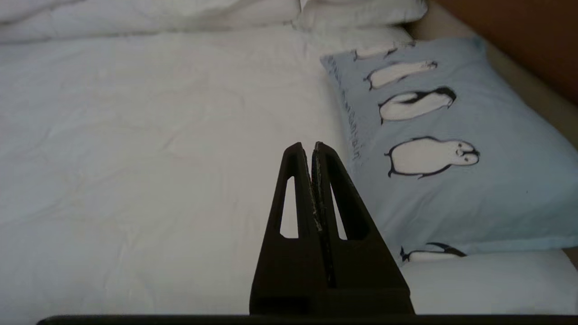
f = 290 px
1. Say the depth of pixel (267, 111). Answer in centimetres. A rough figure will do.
70 cm
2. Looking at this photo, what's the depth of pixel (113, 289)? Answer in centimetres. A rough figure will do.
42 cm
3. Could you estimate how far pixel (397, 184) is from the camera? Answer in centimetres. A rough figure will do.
40 cm
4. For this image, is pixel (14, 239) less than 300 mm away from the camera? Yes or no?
no
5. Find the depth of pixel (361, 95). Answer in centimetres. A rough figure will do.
57 cm
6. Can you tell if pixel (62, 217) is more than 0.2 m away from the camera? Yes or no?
yes
